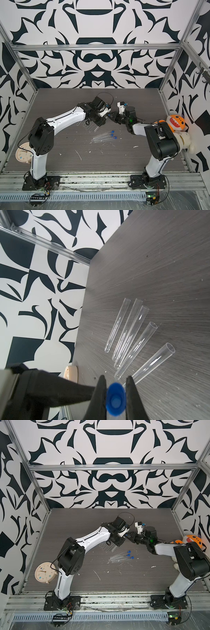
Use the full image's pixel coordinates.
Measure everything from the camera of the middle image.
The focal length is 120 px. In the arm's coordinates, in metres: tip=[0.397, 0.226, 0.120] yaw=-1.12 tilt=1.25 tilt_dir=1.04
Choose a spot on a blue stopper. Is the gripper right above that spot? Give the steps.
Blue stopper: pixel (115, 398)
Spot straight below the gripper: (196, 380)
Error right in the image ≈ 0.005 m (measured in the arm's xy plane; from this camera angle, the point appears left of the landing spot)
Error up in the image ≈ -0.009 m
Image right, in the arm's axes = (cos(yaw), sin(yaw)) = (cos(-1.12), sin(-1.12)) = (0.436, -0.900)
Image up, in the arm's axes = (-sin(yaw), cos(yaw)) = (0.900, 0.436)
Move = error right × image right + error up × image up = 0.005 × (0.436, -0.900) + (-0.009) × (0.900, 0.436) = (-0.006, -0.008) m
New position = tip + move = (0.397, 0.226) + (-0.006, -0.008) = (0.391, 0.218) m
Distance to move = √((-0.006)² + (-0.008)²) = 0.010 m
Lined up (within 0.02 m)? 0.010 < 0.02, so yes
